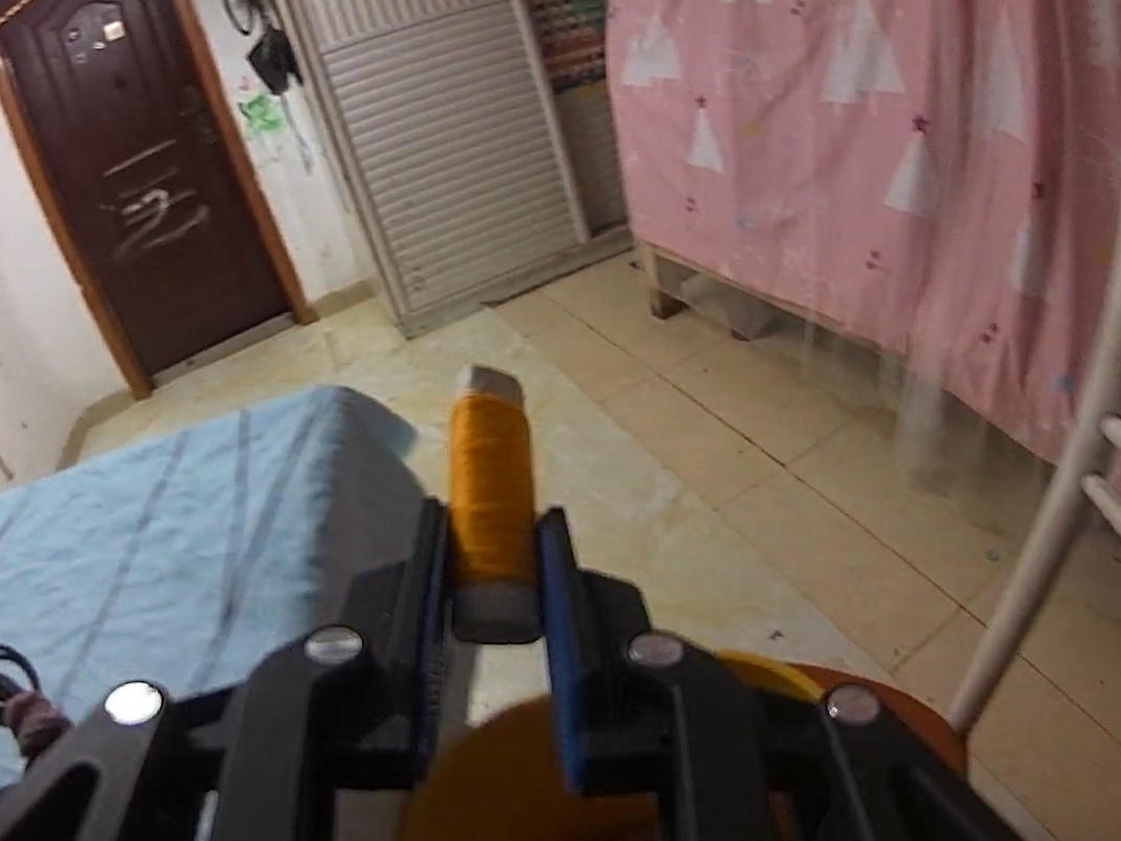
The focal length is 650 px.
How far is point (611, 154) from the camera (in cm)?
229.8
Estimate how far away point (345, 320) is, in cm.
261.9
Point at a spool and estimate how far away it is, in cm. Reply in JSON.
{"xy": [492, 496], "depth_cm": 11.5}
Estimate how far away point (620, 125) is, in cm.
163.9
